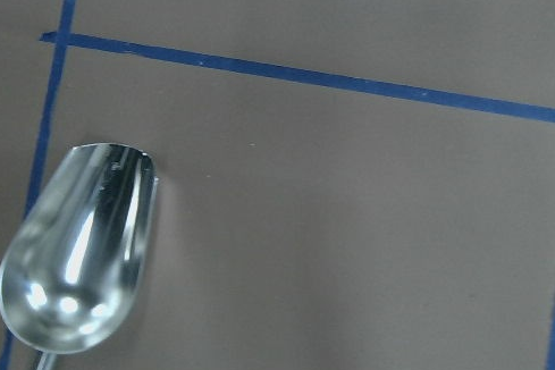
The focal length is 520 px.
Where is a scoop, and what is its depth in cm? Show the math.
Location: (70, 268)
Opposite edges: (12, 240), (129, 310)
Size in pixels = √((129 − 12)² + (310 − 240)²) = 136 px
Physical size ≈ 9.8 cm
Depth = focal length × physical size ÷ size in pixels = 520 × 9.8 ÷ 136 = 37.5 cm
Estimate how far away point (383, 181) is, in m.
0.390
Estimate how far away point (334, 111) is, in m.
0.395
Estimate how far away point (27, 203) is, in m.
0.411
